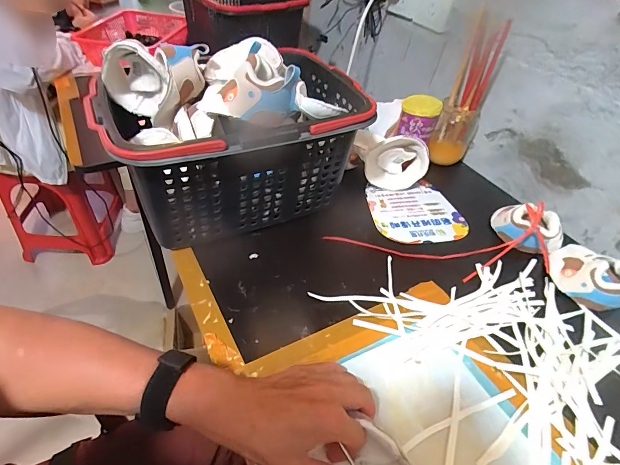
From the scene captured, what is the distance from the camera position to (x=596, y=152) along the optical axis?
1.919 ft

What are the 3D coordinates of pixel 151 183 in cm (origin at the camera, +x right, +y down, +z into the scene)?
(-18.9, -5.8, 41.7)

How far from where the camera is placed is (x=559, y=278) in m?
0.544

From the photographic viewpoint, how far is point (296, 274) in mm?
506

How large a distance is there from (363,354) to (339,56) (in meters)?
0.899

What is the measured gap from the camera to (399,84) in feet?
2.943

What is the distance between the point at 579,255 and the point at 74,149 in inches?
46.88

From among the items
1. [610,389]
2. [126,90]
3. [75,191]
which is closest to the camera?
[610,389]

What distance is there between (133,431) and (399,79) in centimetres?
89.6

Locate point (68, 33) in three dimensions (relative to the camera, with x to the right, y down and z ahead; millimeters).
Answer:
(-616, -508, 876)

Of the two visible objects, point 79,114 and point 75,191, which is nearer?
point 79,114

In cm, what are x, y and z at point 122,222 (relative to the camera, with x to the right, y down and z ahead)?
(-77.0, -4.1, 142.3)

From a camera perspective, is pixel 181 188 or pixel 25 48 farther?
pixel 25 48

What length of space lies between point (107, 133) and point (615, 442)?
24.62 inches

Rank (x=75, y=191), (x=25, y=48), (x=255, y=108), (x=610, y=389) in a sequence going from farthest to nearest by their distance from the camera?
1. (x=75, y=191)
2. (x=25, y=48)
3. (x=610, y=389)
4. (x=255, y=108)

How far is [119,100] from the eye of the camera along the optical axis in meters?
0.503

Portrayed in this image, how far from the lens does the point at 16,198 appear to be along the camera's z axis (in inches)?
51.79

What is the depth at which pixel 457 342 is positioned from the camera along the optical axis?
454mm

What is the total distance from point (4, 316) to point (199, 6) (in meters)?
0.879

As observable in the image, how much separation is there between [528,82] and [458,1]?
0.711 feet

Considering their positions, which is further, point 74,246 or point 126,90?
point 74,246

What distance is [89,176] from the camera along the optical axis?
1.385 meters

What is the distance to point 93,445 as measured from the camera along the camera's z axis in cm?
49.6
